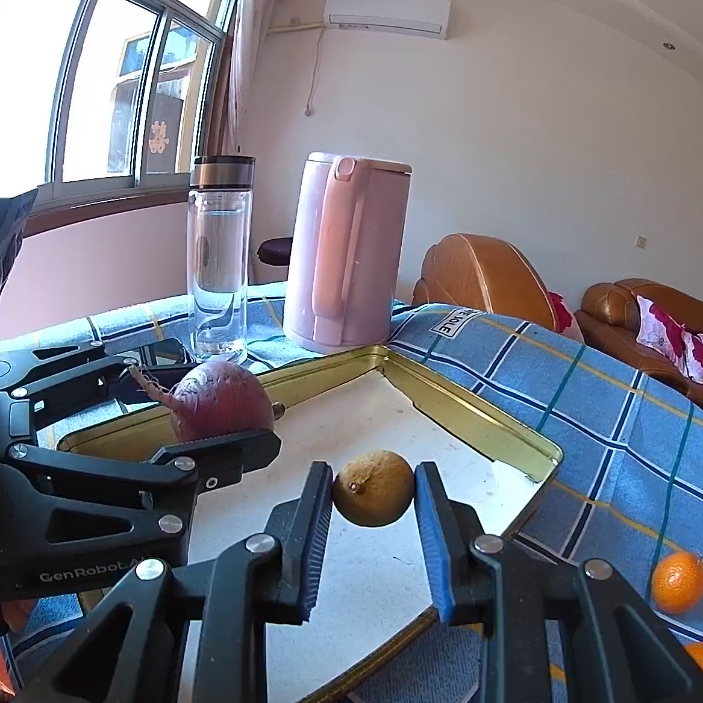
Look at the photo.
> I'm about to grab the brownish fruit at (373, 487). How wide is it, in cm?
I'd put it at 2.7cm.
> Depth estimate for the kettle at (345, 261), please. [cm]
Approximately 33.1cm.
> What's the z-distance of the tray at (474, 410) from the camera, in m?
Its depth is about 0.283m.
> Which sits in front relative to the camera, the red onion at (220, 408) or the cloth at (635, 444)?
The red onion is nearer the lens.
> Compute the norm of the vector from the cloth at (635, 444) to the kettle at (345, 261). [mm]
The distance is about 334mm.
